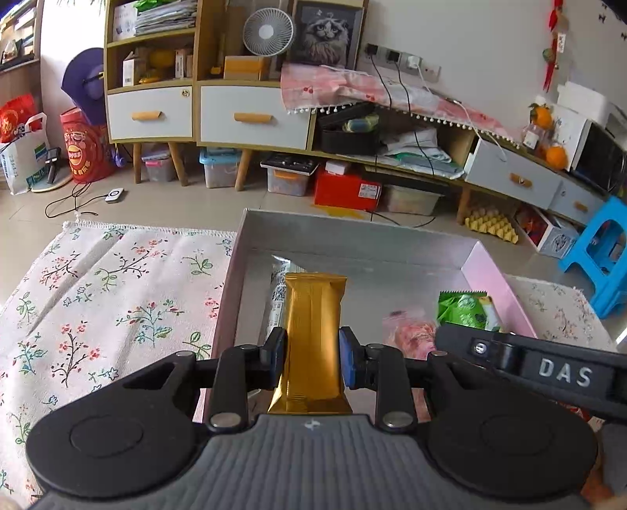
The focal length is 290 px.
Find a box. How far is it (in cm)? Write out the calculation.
Pixel: (347, 190)
Opposite edges: (315, 186), (379, 195)
Apparent size = √((379 - 315)² + (195 - 186)²) = 65 px
Real size ≈ 22.6 cm
Depth = focal length × real size / apparent size = 290 × 22.6 / 65 = 100.8 cm
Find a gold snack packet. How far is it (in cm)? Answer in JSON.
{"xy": [310, 385], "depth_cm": 12.2}
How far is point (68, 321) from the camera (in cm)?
18.2
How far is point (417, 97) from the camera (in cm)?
78.3
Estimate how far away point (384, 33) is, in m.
0.812
